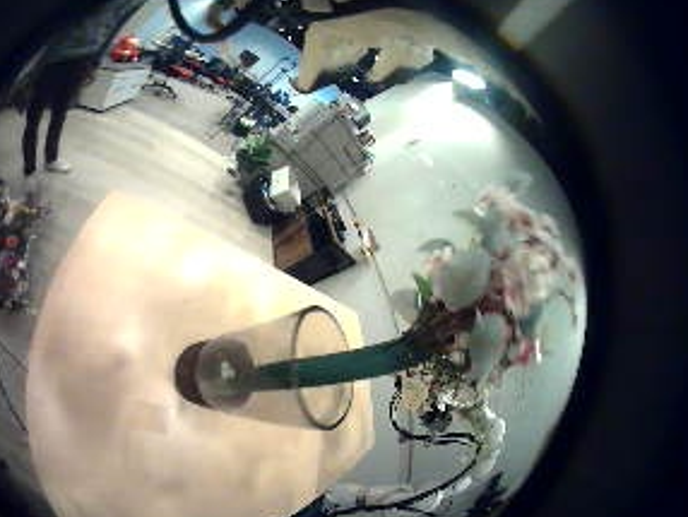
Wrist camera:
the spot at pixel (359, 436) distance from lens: 59 centimeters
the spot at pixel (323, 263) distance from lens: 167 centimeters
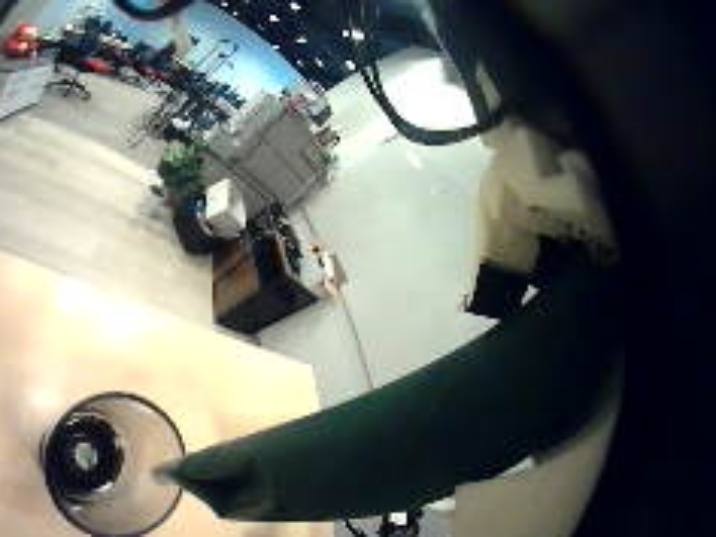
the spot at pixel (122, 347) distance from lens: 24 centimeters
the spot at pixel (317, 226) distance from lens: 209 centimeters
